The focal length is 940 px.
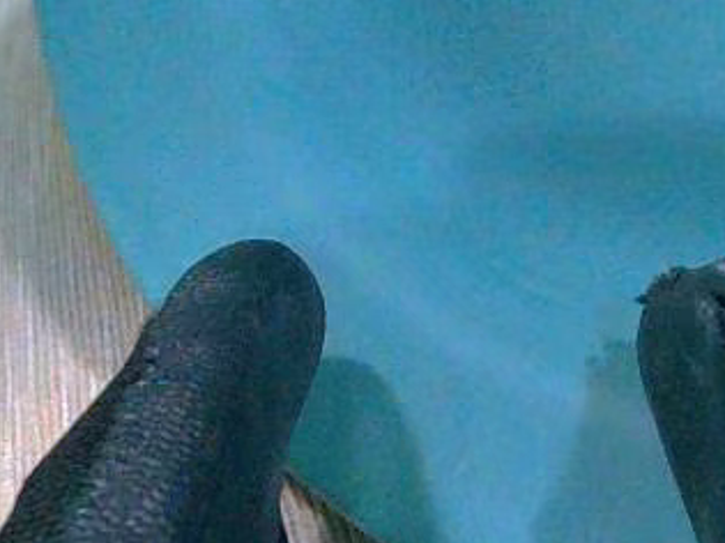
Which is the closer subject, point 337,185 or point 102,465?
point 102,465

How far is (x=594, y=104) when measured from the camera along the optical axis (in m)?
0.125

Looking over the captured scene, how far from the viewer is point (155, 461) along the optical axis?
0.217ft

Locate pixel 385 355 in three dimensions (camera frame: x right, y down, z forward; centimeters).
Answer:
(0.3, 1.1, 12.4)

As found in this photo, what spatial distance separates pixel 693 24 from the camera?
119 mm

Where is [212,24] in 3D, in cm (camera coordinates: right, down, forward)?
(-2.3, -3.9, 14.6)

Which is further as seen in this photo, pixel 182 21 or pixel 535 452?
pixel 182 21

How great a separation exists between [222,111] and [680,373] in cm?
8.1

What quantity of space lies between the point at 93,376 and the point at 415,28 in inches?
2.76

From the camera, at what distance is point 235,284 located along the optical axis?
0.089 m

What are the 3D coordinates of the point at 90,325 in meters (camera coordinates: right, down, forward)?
(-0.041, 0.008, 0.145)

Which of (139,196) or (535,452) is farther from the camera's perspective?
(139,196)

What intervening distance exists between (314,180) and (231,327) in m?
0.060

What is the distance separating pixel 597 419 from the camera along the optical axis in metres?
0.113

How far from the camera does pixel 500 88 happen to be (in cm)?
13.2

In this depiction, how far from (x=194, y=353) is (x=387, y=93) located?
73 millimetres

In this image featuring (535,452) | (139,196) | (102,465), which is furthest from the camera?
(139,196)

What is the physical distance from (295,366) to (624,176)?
0.056m

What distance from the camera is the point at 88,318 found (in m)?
0.145

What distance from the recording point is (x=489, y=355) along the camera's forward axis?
0.121 m

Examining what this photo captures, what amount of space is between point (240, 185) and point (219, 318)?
0.197 ft

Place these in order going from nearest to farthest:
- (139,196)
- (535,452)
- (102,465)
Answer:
(102,465) → (535,452) → (139,196)

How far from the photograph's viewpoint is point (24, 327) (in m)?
0.149
